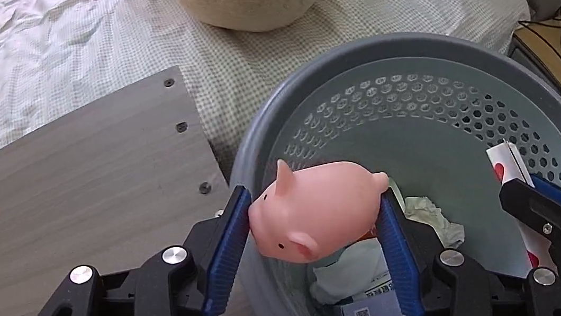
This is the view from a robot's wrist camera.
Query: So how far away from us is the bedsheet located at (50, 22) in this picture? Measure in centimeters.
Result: Approximately 45.1 centimeters.
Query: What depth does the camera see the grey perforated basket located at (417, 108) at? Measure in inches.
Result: Approximately 11.7 inches.
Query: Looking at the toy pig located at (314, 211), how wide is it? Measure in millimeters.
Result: Approximately 44 millimeters.
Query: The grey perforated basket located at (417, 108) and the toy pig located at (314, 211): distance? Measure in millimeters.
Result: Approximately 223 millimeters.
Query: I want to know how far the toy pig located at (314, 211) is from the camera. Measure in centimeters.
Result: Approximately 10.0 centimeters.
